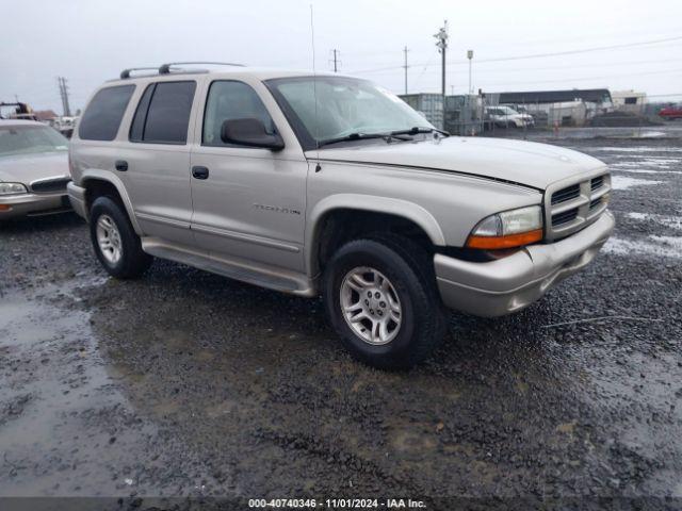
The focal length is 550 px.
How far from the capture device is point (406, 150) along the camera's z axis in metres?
3.46

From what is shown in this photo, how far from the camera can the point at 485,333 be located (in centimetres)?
395

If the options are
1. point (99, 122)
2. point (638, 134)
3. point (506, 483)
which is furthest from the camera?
point (638, 134)

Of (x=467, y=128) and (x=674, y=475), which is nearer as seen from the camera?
(x=674, y=475)

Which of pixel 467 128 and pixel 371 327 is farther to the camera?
pixel 467 128

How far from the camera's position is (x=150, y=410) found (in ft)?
10.3

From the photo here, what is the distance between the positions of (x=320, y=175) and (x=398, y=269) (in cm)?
83

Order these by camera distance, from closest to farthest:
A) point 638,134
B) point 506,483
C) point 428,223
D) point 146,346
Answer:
point 506,483 < point 428,223 < point 146,346 < point 638,134

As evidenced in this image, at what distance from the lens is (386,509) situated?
2354mm

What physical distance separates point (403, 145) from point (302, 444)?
2066mm

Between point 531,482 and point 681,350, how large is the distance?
1849 mm

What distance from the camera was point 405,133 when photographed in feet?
13.8

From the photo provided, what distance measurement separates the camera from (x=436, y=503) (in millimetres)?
2371

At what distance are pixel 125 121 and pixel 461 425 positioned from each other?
4.01 metres

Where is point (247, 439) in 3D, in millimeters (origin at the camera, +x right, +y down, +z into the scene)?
(-484, 955, 2852)

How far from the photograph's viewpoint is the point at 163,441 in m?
2.86

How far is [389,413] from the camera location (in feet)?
9.93

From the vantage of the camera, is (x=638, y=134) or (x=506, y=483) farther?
(x=638, y=134)

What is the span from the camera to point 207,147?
4230 mm

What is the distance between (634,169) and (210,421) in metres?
12.6

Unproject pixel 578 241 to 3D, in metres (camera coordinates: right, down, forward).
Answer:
(1.46, -0.09, 3.37)

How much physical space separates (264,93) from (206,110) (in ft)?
2.16

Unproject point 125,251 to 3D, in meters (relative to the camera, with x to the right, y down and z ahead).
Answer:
(-2.07, -0.04, 5.25)
